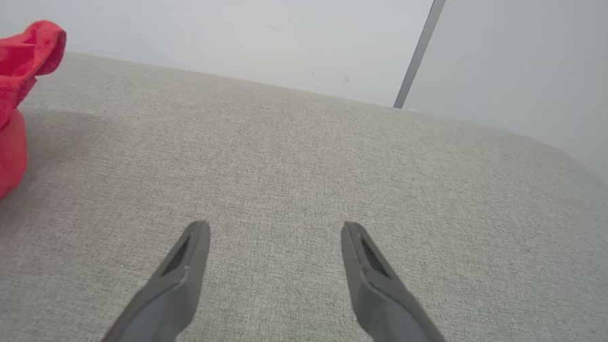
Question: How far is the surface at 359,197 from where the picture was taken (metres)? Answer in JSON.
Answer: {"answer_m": 0.250}

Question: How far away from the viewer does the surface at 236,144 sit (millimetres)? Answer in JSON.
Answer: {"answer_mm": 268}

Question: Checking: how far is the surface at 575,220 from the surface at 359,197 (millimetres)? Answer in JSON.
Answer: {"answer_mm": 200}

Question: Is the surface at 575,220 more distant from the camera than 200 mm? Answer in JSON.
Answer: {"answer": true}

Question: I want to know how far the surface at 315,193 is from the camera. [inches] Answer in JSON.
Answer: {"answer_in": 9.5}

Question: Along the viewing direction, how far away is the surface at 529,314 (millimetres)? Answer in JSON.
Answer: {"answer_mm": 205}

